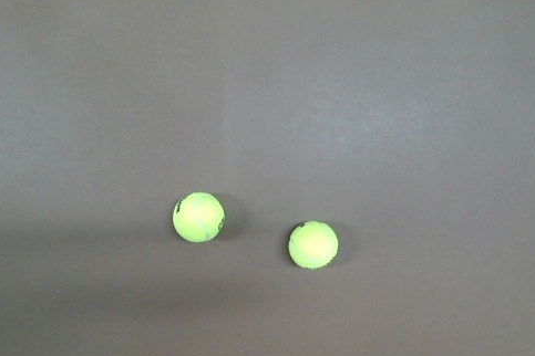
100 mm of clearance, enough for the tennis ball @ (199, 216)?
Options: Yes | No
Yes

